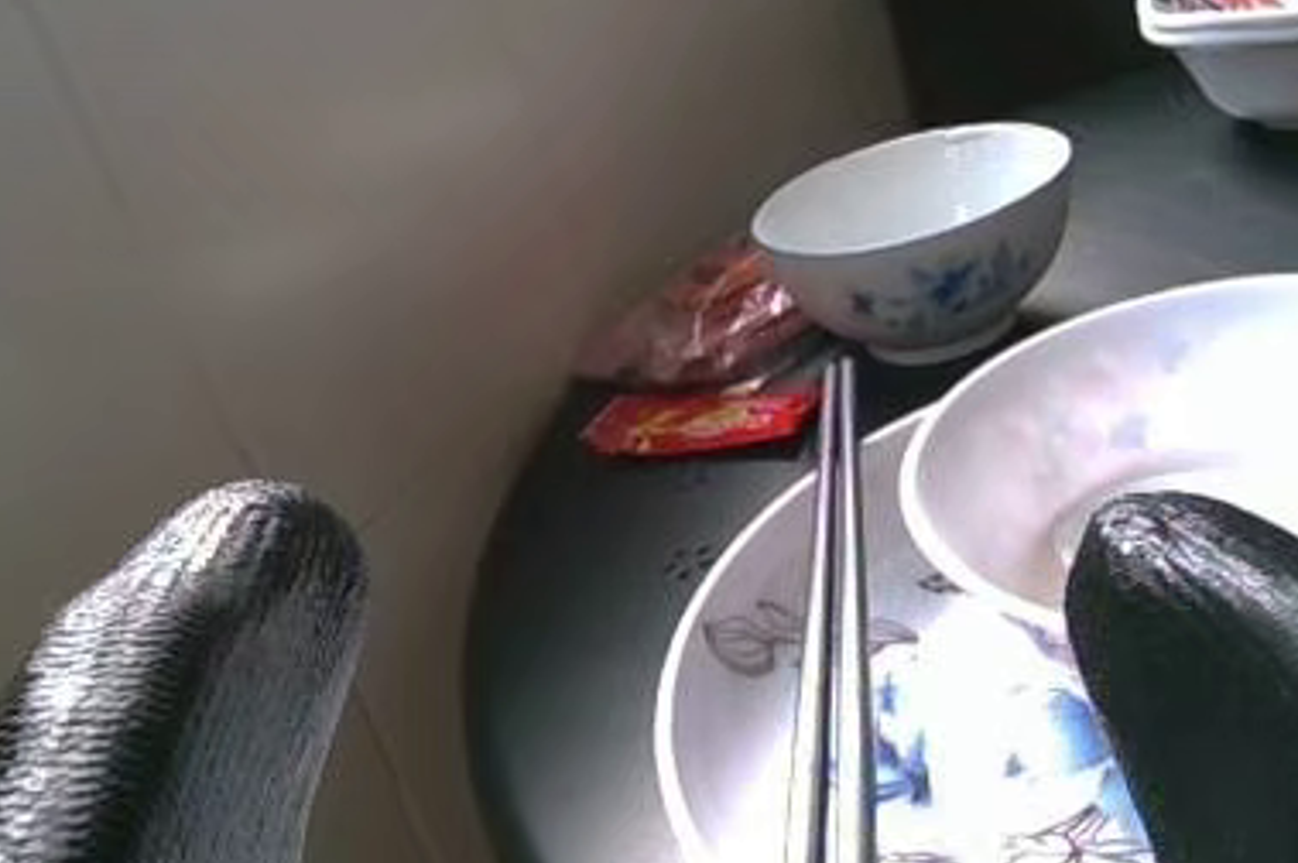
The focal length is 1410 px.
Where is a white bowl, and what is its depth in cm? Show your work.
Position in the image: (885, 255)
Endpoints: (788, 289), (1067, 205)
Size in pixels = √((1067 - 788)² + (289 - 205)²) = 291 px
Actual size ≈ 9.4 cm
Depth = focal length · actual size / size in pixels = 1410 · 9.4 / 291 = 45.5 cm
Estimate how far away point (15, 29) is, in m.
0.383
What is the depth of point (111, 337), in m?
0.407
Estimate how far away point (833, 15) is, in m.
0.801
